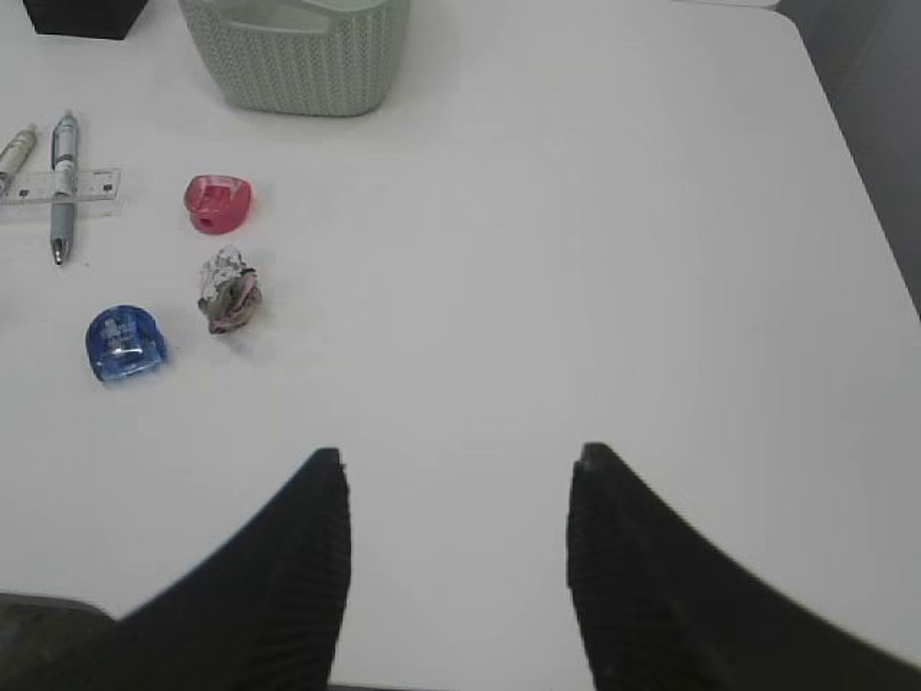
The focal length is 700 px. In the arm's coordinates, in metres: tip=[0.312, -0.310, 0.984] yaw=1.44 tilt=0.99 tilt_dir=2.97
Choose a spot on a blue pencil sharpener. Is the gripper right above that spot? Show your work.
Blue pencil sharpener: at (125, 346)
Going straight down, the gripper lands at: (416, 653)
Gap right in the picture ≈ -0.156 m
Gap up in the picture ≈ 0.149 m
Picture right, in the arm's axes = (cos(yaw), sin(yaw)) = (cos(1.44), sin(1.44)) = (0.130, 0.991)
Picture up, in the arm's axes = (-sin(yaw), cos(yaw)) = (-0.991, 0.130)
Move = gap right · picture right + gap up · picture up = -0.156 · (0.130, 0.991) + 0.149 · (-0.991, 0.130) = (-0.168, -0.135) m
Target = tip + move = (0.312, -0.310) + (-0.168, -0.135) = (0.144, -0.445) m
Distance to move = √((-0.168)² + (-0.135)²) = 0.216 m
Lined up (within 0.02 m)? 0.216 ≥ 0.02, so no
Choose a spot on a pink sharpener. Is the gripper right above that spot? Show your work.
Pink sharpener: at (219, 200)
Going straight down, the gripper lands at: (416, 653)
Gap right in the picture ≈ -0.127 m
Gap up in the picture ≈ 0.258 m
Picture right, in the arm's axes = (cos(yaw), sin(yaw)) = (cos(1.44), sin(1.44)) = (0.130, 0.991)
Picture up, in the arm's axes = (-sin(yaw), cos(yaw)) = (-0.991, 0.130)
Move = gap right · picture right + gap up · picture up = -0.127 · (0.130, 0.991) + 0.258 · (-0.991, 0.130) = (-0.272, -0.092) m
Target = tip + move = (0.312, -0.310) + (-0.272, -0.092) = (0.040, -0.402) m
Distance to move = √((-0.272)² + (-0.092)²) = 0.287 m
Lined up (within 0.02 m)? 0.287 ≥ 0.02, so no
